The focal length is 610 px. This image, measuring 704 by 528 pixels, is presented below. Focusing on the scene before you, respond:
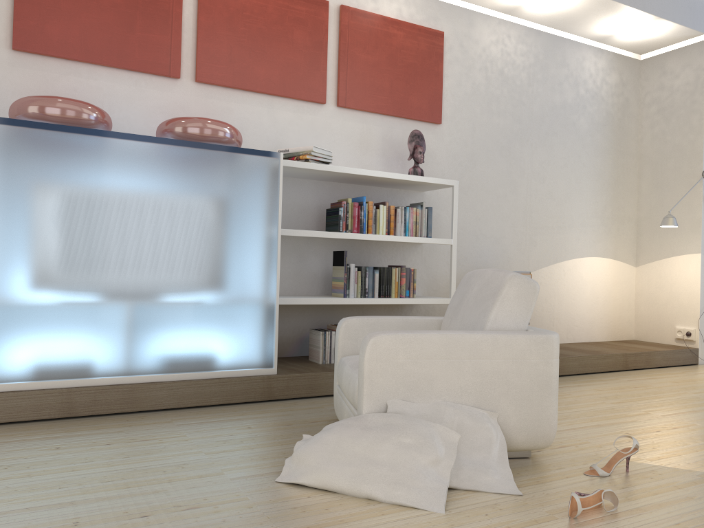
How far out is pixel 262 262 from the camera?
3.78 m

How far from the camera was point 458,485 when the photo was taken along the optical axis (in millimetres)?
2344

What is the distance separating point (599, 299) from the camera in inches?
248

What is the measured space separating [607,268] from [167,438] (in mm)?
4988

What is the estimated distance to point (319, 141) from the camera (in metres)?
4.72

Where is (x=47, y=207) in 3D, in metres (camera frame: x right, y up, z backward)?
(-1.59, 0.30, -3.20)

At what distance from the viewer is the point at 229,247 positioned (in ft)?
12.1

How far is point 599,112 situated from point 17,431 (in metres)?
5.83

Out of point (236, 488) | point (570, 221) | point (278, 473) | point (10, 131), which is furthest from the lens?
point (570, 221)

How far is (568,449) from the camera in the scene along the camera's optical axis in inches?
115

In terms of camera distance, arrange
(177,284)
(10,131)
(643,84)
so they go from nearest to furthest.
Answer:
1. (10,131)
2. (177,284)
3. (643,84)

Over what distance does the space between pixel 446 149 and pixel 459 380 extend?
3.12m

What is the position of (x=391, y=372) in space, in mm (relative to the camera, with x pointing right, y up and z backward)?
(165, -455, -2546)

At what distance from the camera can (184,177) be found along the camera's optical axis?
3.54 m

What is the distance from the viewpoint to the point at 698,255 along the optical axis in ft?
19.6

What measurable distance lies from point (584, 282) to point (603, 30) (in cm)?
248

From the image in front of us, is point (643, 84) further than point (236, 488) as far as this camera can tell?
Yes

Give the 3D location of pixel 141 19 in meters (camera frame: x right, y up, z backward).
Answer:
(-1.39, 1.62, -4.03)

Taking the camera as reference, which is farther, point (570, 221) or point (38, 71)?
point (570, 221)

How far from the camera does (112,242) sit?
3.35 m

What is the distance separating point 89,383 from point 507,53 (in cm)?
452

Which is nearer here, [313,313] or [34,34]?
[34,34]

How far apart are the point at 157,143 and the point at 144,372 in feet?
4.27
